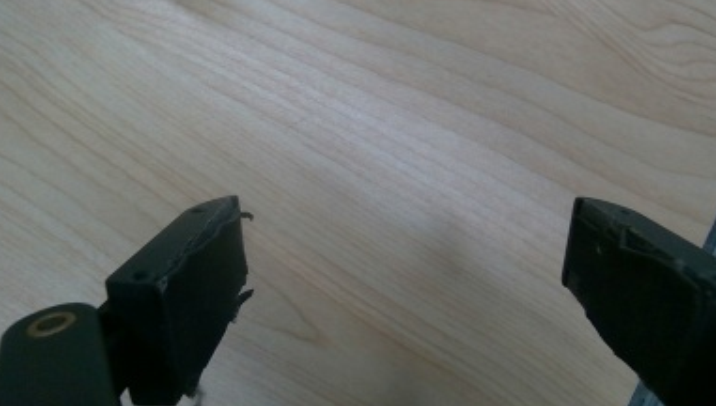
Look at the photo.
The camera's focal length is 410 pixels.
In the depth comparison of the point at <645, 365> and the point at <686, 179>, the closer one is the point at <645, 365>.
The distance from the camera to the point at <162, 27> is 12 centimeters.
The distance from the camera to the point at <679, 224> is 14 centimeters.
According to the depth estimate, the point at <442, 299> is 13 centimeters from the camera.
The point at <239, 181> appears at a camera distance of 12 centimeters.
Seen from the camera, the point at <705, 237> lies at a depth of 14 centimeters.
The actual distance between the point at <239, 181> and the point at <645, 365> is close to 11 centimeters.
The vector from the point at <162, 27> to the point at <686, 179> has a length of 18 centimeters.
